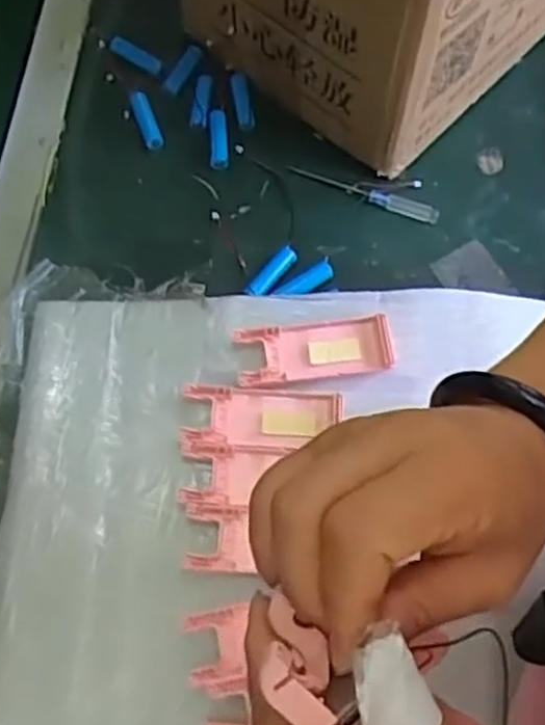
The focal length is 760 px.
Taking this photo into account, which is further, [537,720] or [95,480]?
[95,480]

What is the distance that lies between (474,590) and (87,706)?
29.5 cm

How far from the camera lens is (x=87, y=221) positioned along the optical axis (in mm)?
564

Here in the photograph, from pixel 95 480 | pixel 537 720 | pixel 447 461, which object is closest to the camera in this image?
pixel 447 461

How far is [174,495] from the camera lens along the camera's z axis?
0.473m

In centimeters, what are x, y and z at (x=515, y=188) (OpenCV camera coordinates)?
(18.7, -13.4, 58.2)

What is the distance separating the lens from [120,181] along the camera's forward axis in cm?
58.3

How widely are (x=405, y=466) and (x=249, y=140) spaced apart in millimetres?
425

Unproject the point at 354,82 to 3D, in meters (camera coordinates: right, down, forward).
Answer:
(0.056, -0.193, 0.516)

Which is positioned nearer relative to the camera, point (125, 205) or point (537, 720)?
point (537, 720)

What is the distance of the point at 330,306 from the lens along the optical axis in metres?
0.520

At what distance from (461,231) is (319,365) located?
0.162 metres

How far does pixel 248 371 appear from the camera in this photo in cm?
50.2

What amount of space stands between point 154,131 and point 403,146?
7.64 inches

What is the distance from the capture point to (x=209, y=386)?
498 millimetres

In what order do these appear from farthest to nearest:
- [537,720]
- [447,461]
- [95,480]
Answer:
1. [95,480]
2. [537,720]
3. [447,461]

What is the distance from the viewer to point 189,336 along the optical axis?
0.509m

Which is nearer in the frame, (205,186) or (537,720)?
(537,720)

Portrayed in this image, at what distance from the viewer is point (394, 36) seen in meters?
0.460

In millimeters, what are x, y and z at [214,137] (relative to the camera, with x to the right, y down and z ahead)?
(-45, -177, 591)

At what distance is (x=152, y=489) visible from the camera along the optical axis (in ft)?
1.556

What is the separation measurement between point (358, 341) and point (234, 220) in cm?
13.8

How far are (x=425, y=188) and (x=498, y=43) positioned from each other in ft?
0.381
